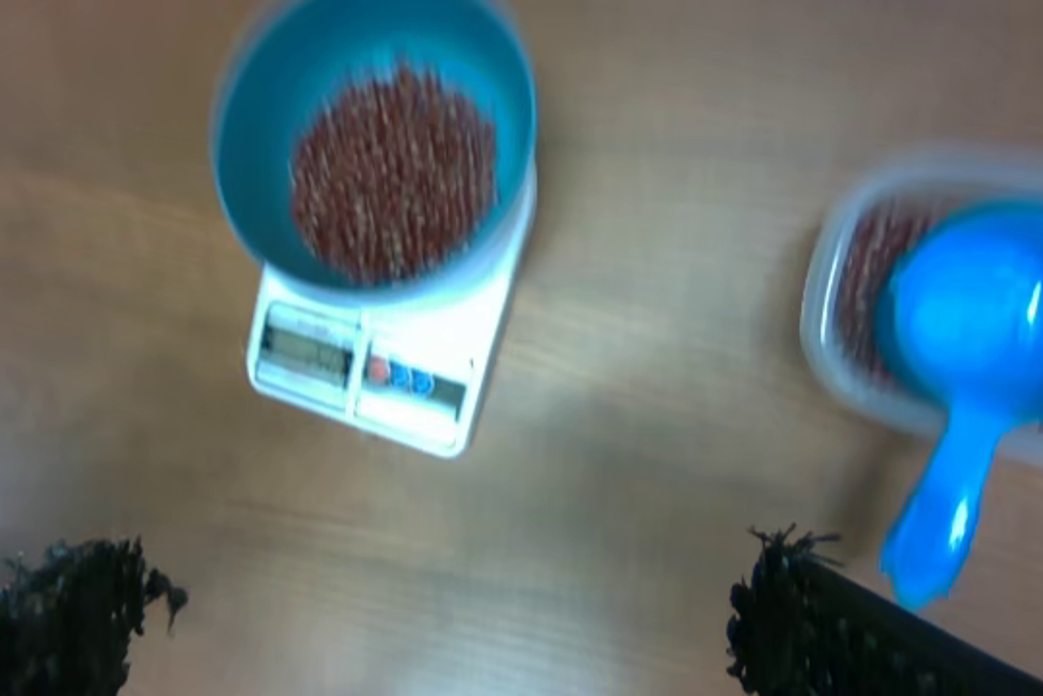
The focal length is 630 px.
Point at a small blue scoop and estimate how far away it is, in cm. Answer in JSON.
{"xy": [976, 306], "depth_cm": 29.4}
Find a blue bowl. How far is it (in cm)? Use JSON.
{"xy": [331, 45], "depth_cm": 34.6}
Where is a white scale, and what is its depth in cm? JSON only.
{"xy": [383, 366], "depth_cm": 38.6}
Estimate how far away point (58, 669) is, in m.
0.079
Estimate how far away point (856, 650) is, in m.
0.071
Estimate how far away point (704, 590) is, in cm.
35.3
